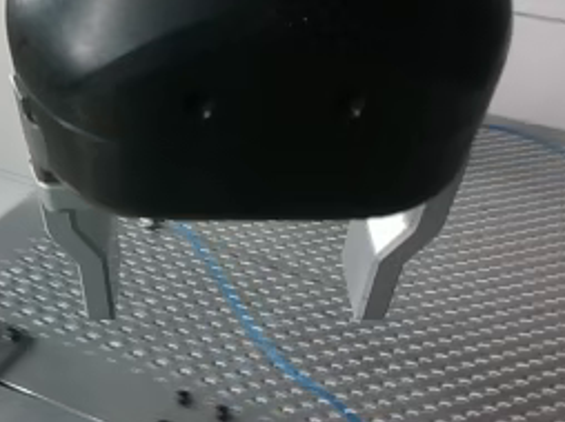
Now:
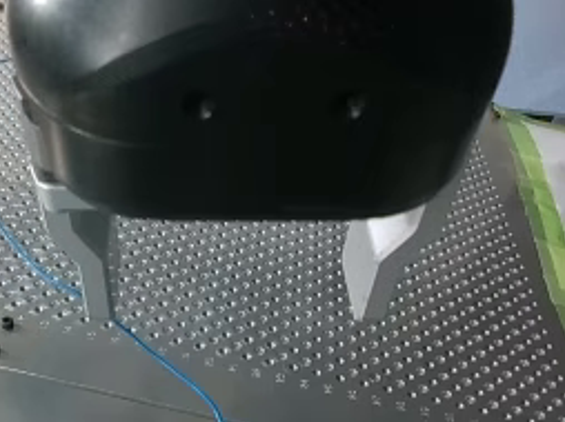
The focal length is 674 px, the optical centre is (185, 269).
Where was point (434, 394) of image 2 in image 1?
out of view
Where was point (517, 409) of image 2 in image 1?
out of view
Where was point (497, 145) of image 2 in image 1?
out of view
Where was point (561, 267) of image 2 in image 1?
out of view
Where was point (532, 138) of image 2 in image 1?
out of view
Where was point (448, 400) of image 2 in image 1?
out of view
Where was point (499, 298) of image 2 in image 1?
out of view
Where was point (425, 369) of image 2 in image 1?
out of view
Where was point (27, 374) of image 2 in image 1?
out of view
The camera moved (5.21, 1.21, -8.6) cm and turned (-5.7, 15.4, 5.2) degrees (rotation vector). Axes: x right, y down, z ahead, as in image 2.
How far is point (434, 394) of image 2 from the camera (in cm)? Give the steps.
Same point in image 1: out of view, so can't triangulate
Depth ≈ 56.8 cm
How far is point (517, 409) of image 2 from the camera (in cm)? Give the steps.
Same point in image 1: out of view, so can't triangulate
Depth ≈ 57.0 cm
